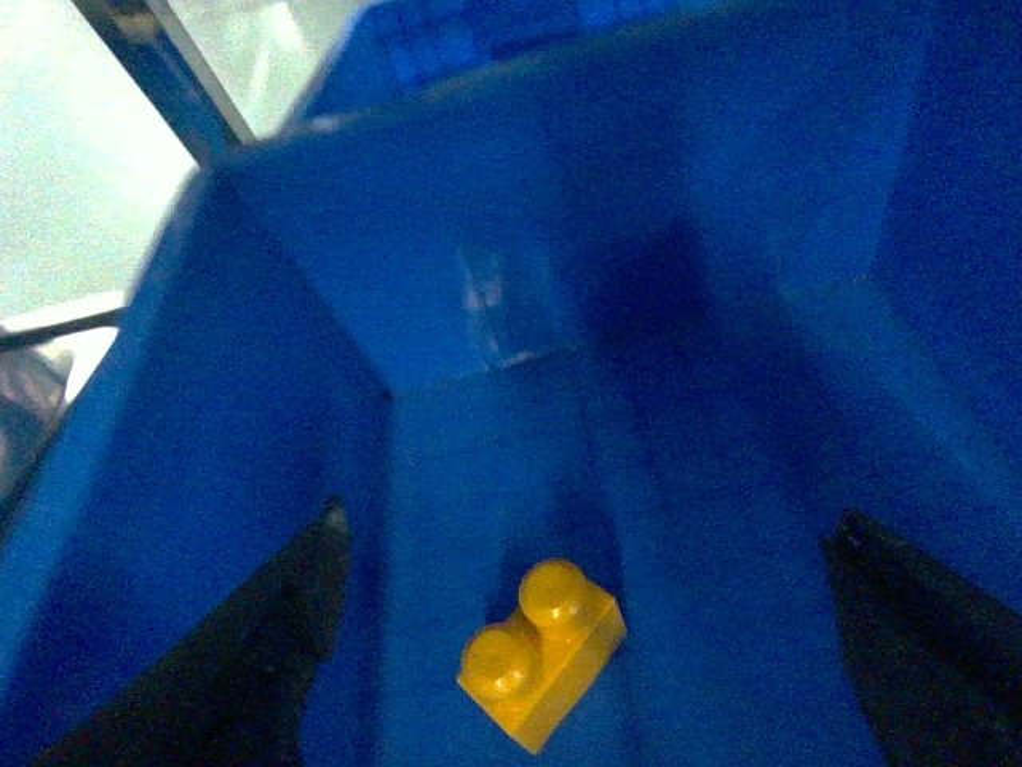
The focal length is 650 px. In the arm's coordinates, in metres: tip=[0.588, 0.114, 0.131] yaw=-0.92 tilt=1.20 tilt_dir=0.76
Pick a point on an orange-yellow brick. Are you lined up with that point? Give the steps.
Orange-yellow brick: pixel (542, 652)
Going straight down, the gripper lands at: (688, 748)
Offset right in the image ≈ -0.046 m
Offset up in the image ≈ 0.027 m
Image right, in the arm's axes = (cos(yaw), sin(yaw)) = (cos(-0.92), sin(-0.92)) = (0.606, -0.796)
Image up, in the arm's axes = (-sin(yaw), cos(yaw)) = (0.796, 0.606)
Move = offset right * image right + offset up * image up = -0.046 * (0.606, -0.796) + 0.027 * (0.796, 0.606) = (-0.006, 0.053) m
Goal = tip + move = (0.588, 0.114) + (-0.006, 0.053) = (0.582, 0.167) m
Length of the move = sqrt((-0.006)^2 + 0.053^2) = 0.053 m
Lined up (within 0.02 m)? 0.053 >= 0.02, so no
